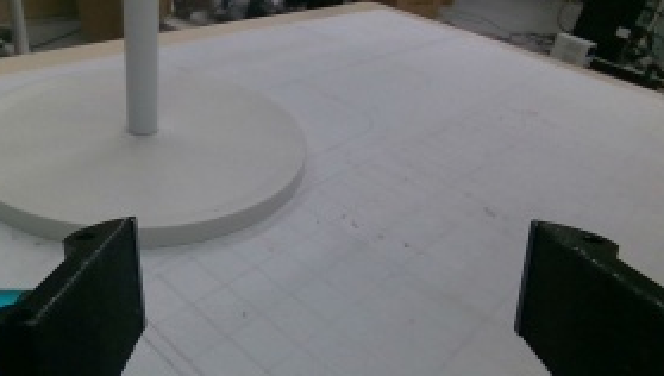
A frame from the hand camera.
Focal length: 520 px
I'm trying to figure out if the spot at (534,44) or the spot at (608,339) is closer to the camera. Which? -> the spot at (608,339)
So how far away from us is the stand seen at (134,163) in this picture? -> 294 mm
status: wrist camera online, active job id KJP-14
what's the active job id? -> the active job id is KJP-14.
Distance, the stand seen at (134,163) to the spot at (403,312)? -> 173 mm
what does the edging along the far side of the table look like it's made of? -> wood, by the look of it
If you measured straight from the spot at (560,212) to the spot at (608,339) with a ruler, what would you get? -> 290 mm
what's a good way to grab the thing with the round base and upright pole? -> close the gripper around the upright pole and lift it straight up so the wide base doesn't tip.
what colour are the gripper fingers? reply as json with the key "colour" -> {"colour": "black"}
